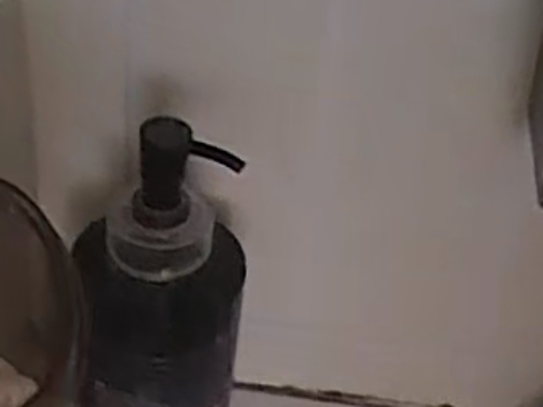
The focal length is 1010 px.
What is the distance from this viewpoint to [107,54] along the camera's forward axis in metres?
0.463

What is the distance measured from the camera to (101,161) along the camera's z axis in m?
0.510

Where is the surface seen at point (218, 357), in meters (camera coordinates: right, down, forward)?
(-0.024, 0.070, 0.454)

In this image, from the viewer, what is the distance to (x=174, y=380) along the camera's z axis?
45.4 centimetres

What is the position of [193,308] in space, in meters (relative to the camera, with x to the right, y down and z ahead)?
(-0.034, 0.046, 0.438)

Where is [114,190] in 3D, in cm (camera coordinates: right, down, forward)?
(-8.1, -0.7, 52.5)

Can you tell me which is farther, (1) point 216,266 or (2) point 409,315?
(2) point 409,315

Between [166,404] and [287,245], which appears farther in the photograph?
[287,245]

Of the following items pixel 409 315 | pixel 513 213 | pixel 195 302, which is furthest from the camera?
pixel 409 315

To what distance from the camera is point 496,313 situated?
524mm

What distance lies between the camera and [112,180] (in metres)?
0.520

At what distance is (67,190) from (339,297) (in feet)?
0.499

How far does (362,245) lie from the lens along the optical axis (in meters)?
0.519

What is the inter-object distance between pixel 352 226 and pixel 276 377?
109 mm

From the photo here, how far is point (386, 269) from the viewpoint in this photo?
522mm

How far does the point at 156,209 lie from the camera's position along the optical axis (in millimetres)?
431

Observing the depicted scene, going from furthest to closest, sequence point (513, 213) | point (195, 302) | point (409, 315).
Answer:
point (409, 315), point (513, 213), point (195, 302)

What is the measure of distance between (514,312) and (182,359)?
182 mm

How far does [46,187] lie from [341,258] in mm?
155

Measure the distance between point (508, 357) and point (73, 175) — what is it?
0.815ft

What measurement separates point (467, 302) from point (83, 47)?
9.10 inches

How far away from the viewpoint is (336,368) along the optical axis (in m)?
0.560
